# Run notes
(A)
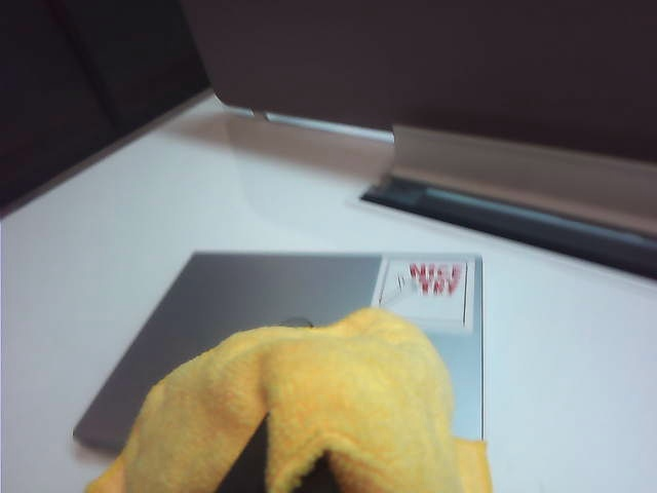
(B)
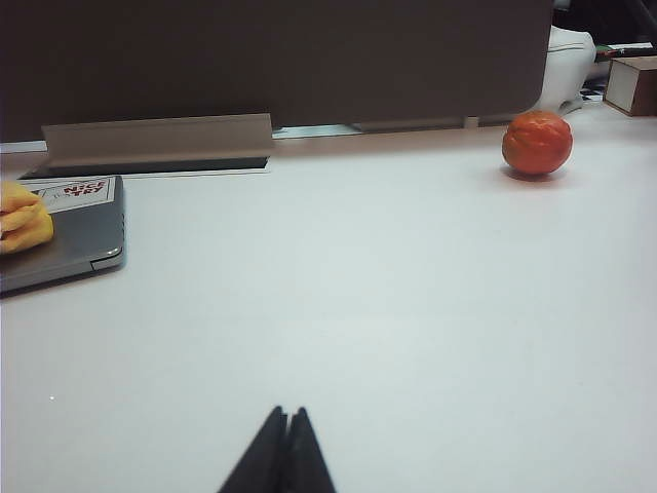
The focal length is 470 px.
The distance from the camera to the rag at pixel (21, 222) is 429 millimeters.
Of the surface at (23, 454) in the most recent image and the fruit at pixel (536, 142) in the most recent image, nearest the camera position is the surface at (23, 454) in the most recent image.
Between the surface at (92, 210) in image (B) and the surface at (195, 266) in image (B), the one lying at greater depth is the surface at (92, 210) in image (B).
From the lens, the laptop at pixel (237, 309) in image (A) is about 463 millimeters away.
